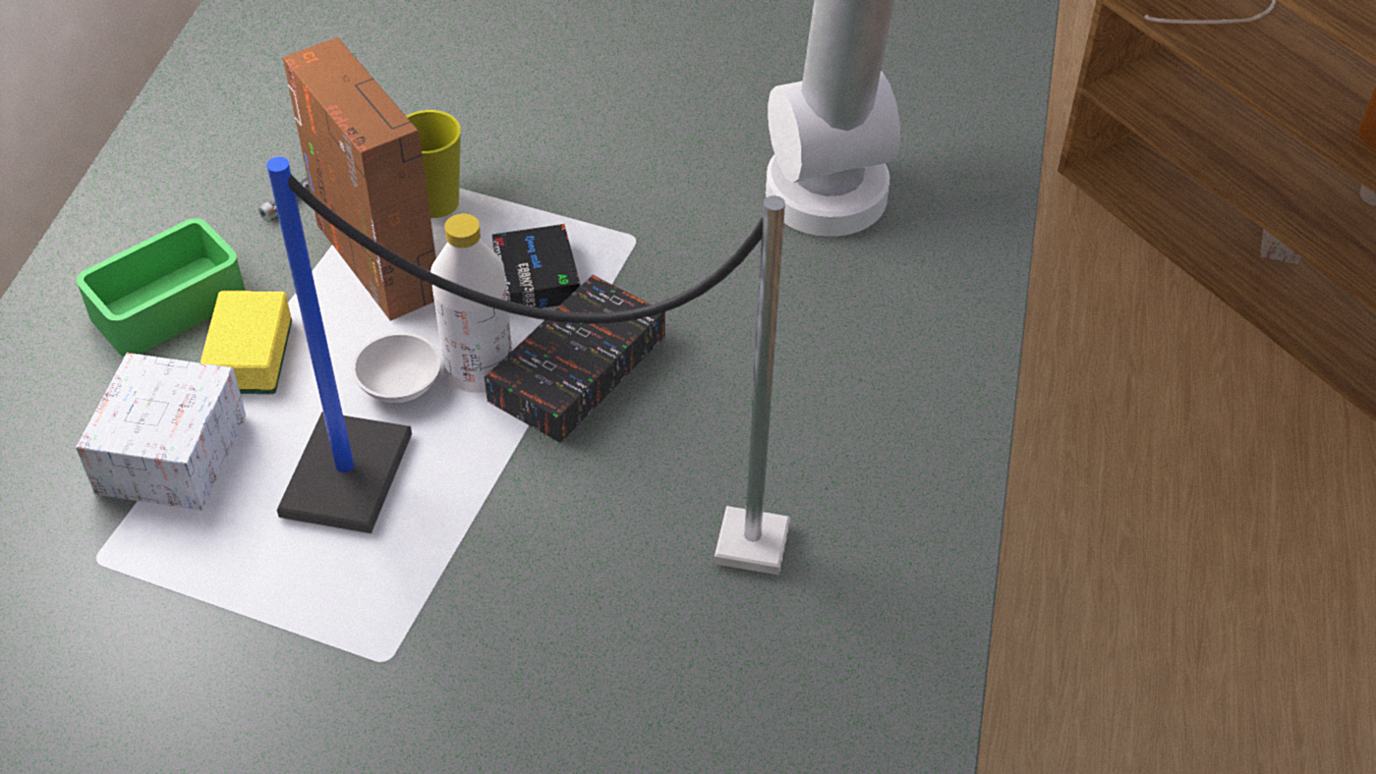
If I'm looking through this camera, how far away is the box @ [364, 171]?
1.5 m
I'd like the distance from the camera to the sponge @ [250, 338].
1.6 m
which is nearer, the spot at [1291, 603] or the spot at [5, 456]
The spot at [5, 456]
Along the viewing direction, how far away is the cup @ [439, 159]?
1.7 m
